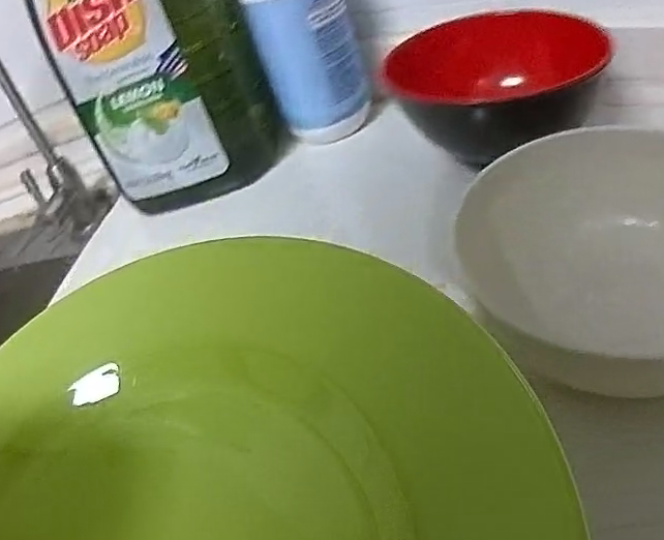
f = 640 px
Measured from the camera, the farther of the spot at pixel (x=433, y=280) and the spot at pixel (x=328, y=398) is the spot at pixel (x=433, y=280).
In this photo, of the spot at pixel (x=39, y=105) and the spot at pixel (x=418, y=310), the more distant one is the spot at pixel (x=39, y=105).
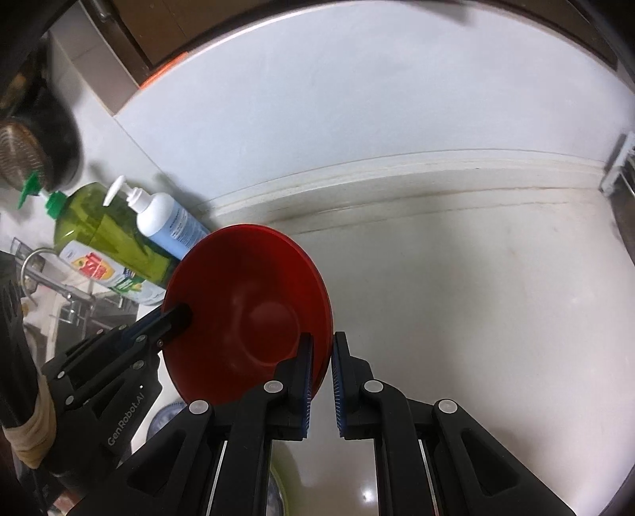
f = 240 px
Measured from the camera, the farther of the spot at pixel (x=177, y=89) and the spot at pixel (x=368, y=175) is the spot at pixel (x=368, y=175).
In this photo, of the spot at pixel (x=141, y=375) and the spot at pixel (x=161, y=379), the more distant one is the spot at pixel (x=161, y=379).
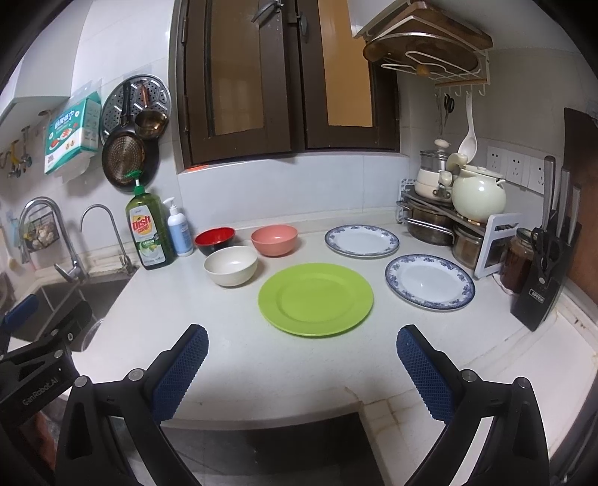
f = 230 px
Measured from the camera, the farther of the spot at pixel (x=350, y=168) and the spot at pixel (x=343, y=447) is the spot at pixel (x=350, y=168).
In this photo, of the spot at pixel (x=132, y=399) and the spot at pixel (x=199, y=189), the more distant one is the spot at pixel (x=199, y=189).
